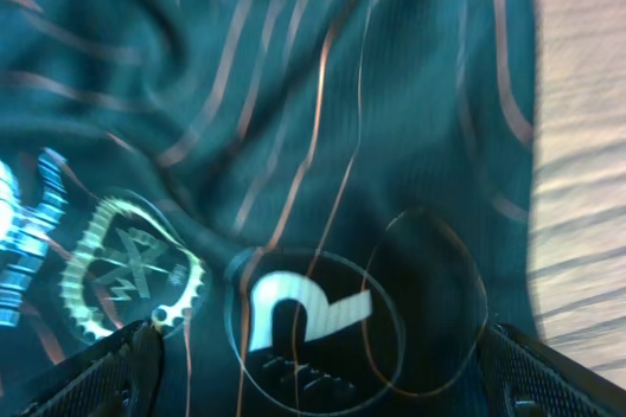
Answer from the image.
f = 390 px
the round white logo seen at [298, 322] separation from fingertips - 0.6 in
